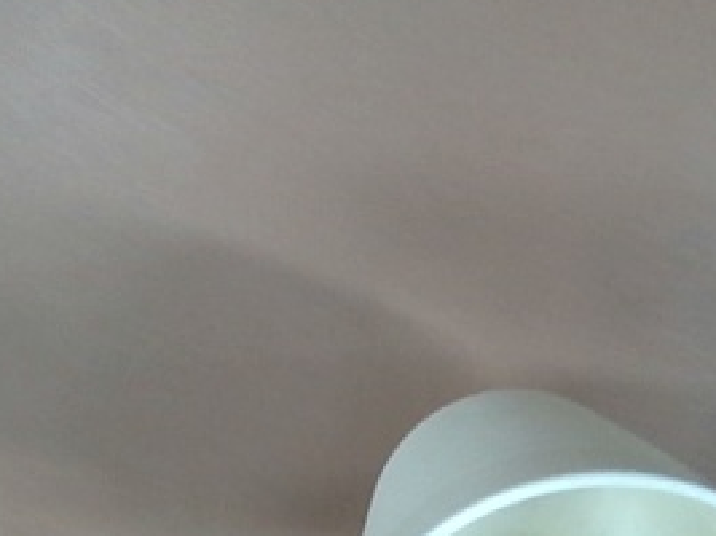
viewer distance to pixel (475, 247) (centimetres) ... 25.3
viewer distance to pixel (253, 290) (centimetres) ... 25.5
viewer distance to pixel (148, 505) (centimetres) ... 26.1
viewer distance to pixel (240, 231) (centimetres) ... 25.3
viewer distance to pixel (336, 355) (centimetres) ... 25.6
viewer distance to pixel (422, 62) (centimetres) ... 24.9
